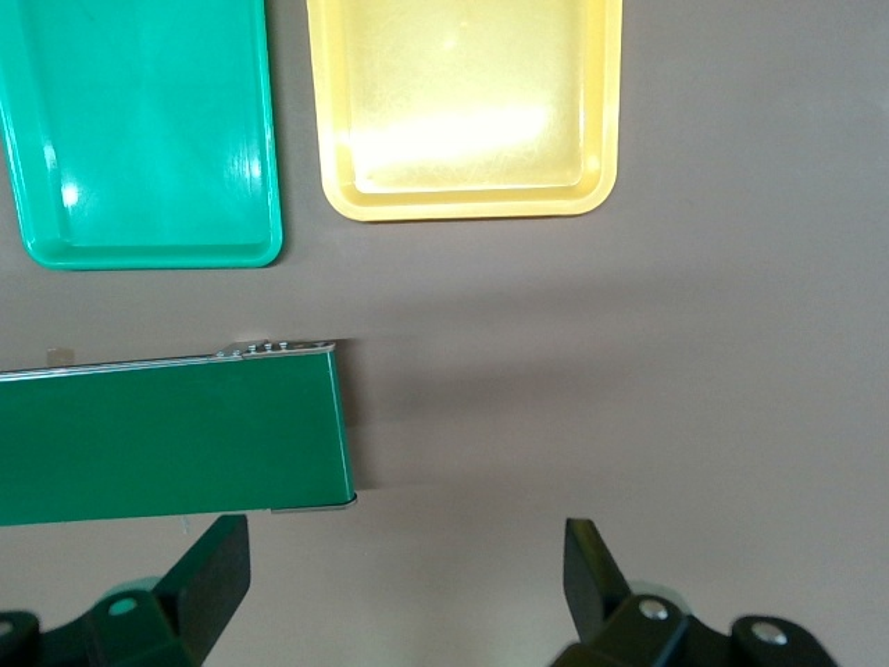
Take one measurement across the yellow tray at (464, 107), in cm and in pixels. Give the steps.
Real size ≈ 26.4 cm
Edges: (317, 110), (617, 110)
Size in the image = 617 − 317 = 300 px
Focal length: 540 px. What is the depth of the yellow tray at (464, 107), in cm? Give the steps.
Distance = focal length × real size ÷ size in the image = 540 × 26.4 ÷ 300 = 47.5 cm
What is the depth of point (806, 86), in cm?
48.2
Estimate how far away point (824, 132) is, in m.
0.49
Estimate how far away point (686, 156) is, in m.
0.50
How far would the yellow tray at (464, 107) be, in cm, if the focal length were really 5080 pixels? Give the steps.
Distance = focal length × real size ÷ size in the image = 5080 × 26.4 ÷ 300 = 447.0 cm
